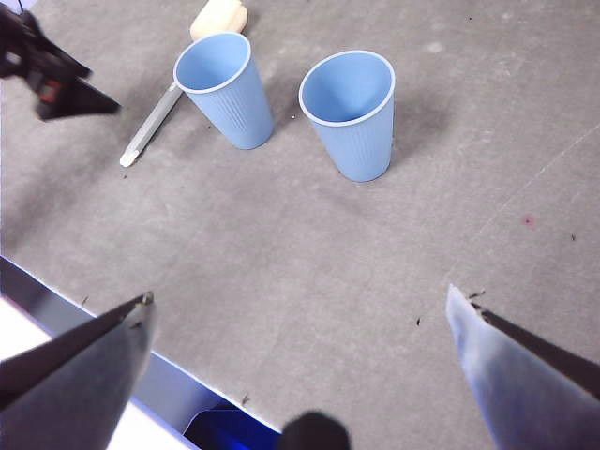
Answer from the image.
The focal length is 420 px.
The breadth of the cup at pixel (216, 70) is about 2.7 inches.
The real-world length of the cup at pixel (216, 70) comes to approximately 4.6 inches.
